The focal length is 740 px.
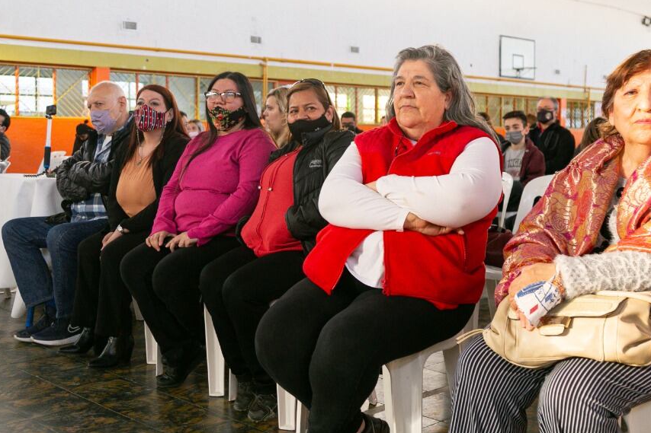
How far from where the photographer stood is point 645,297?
1415mm

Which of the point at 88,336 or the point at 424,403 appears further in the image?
the point at 88,336

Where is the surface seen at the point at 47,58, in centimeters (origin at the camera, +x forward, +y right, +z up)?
(970, -364, 207)

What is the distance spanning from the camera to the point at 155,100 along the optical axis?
10.6 feet

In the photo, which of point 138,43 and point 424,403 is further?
point 138,43

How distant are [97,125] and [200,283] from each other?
4.03ft

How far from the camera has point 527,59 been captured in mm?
15624

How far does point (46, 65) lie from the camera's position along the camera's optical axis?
9811 millimetres

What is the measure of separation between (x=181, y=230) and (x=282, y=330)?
48.8 inches

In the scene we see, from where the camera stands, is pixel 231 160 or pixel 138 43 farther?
pixel 138 43

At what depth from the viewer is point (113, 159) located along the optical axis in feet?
10.9

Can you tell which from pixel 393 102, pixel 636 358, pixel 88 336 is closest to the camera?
pixel 636 358

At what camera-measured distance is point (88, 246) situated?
3242 mm

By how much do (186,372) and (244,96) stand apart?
1109 millimetres

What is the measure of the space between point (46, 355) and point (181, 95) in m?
8.27

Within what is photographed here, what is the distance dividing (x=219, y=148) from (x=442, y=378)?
129cm

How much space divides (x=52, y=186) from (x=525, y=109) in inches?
535

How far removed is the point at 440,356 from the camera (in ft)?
11.3

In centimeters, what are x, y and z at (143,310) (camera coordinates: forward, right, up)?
(288, -70, -36)

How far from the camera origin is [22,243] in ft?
11.9

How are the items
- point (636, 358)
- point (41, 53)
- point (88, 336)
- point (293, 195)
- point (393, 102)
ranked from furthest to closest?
point (41, 53)
point (88, 336)
point (293, 195)
point (393, 102)
point (636, 358)

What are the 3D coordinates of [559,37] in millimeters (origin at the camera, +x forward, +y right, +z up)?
(16203, 5195, 3967)

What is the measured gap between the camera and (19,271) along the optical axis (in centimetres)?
366
